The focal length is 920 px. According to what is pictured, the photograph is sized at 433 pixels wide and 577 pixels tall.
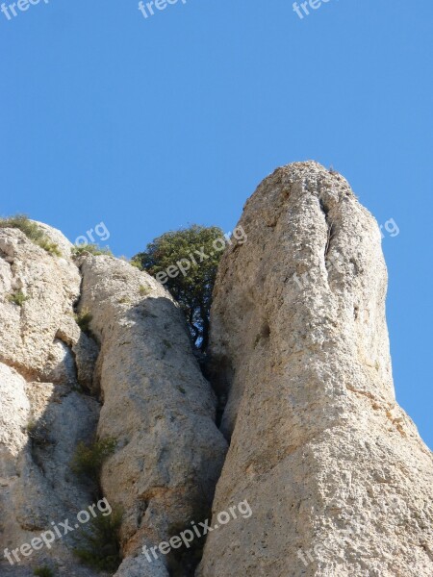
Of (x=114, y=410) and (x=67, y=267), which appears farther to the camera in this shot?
(x=67, y=267)

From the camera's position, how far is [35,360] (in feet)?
71.5

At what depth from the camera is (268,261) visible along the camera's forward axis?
21578 millimetres

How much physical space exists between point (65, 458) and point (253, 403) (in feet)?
14.6

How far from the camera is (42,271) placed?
79.3 ft

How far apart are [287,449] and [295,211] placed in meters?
6.86

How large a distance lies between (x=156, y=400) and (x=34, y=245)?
23.3 feet

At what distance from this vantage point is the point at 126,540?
58.4 feet

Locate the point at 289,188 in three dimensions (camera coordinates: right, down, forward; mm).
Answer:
(1785, -2471, 22719)

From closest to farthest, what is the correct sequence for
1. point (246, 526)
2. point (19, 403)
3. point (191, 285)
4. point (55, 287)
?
point (246, 526) → point (19, 403) → point (55, 287) → point (191, 285)

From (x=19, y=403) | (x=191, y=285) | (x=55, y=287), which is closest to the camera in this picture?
(x=19, y=403)

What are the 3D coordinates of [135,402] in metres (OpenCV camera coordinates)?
(-1.78, 2.49, 20.22)

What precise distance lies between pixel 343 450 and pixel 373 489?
33.9 inches

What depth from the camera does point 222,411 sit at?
2164 centimetres

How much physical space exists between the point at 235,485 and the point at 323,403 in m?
2.26

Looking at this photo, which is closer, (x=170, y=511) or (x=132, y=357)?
(x=170, y=511)

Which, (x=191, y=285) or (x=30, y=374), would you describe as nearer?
(x=30, y=374)

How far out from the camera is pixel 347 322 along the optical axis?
18.9 meters

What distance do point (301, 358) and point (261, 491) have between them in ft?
9.31

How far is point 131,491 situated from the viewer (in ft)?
61.0

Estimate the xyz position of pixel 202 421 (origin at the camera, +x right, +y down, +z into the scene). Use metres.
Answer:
(-0.30, 2.88, 19.98)

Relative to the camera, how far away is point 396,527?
1520 cm

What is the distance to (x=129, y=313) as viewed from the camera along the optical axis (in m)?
23.0
